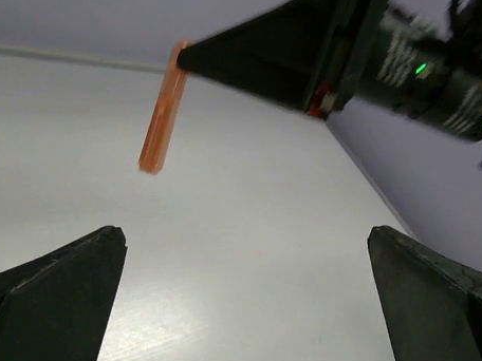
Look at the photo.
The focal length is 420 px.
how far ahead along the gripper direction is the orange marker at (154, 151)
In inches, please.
4.1
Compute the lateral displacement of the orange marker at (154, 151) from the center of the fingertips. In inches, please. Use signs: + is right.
-2.5
